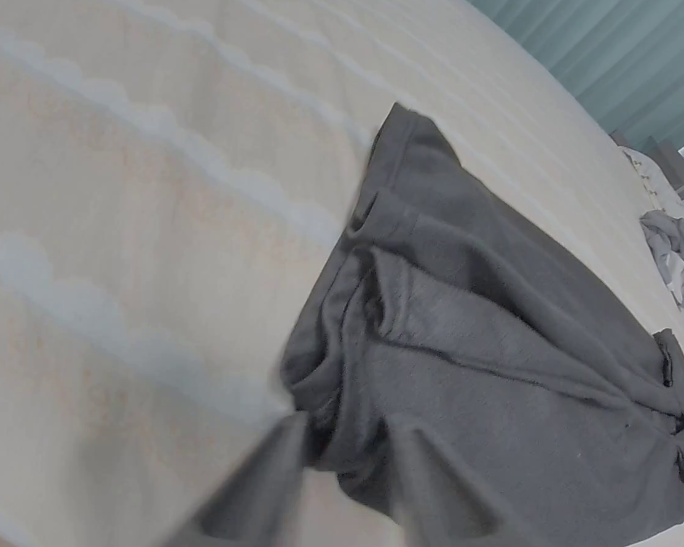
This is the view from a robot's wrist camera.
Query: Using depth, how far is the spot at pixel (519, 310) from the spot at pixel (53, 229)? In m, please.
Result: 0.212 m
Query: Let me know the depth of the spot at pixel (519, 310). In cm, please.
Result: 16.2 cm
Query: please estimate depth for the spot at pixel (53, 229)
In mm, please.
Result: 83 mm
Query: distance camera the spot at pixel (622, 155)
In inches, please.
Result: 40.8 in
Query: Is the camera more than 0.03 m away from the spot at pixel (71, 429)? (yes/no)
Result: yes
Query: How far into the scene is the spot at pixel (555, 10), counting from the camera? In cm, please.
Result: 95.7 cm
